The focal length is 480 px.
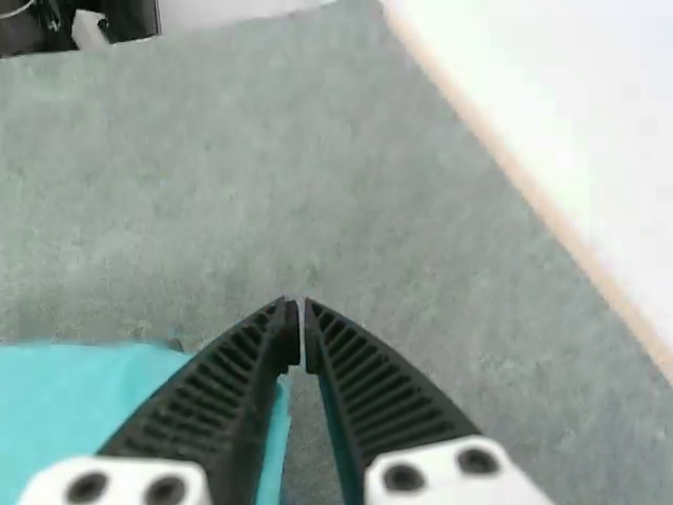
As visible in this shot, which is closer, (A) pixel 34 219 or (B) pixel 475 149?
(A) pixel 34 219

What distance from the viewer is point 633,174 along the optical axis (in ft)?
0.998

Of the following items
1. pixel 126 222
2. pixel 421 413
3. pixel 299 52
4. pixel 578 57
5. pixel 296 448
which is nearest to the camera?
pixel 421 413

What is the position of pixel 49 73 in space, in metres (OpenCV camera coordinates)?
(-0.179, -0.111, 0.306)

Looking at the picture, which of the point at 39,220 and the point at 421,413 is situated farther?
the point at 39,220

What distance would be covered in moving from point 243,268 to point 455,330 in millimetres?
132

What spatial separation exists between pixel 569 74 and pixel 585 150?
0.052 m

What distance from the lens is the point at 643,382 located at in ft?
0.973

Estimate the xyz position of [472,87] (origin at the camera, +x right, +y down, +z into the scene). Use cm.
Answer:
(10.7, -12.0, 36.3)

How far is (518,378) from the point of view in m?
0.282

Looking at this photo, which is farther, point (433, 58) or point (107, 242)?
point (433, 58)

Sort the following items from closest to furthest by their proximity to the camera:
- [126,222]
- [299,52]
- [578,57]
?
[126,222] → [578,57] → [299,52]

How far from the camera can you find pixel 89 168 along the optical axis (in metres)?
0.283

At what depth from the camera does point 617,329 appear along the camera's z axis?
309 millimetres

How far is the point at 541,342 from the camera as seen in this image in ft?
0.967

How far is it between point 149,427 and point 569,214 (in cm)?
32.2

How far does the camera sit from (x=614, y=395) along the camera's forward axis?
28.9 centimetres

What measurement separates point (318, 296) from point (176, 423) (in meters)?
0.192

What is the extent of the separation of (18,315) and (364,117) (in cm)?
24.4

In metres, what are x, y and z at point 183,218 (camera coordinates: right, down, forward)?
(-0.087, -0.017, 0.282)

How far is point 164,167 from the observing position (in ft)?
0.962

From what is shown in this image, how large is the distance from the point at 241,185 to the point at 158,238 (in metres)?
0.060

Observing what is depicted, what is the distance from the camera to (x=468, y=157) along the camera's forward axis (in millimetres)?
347
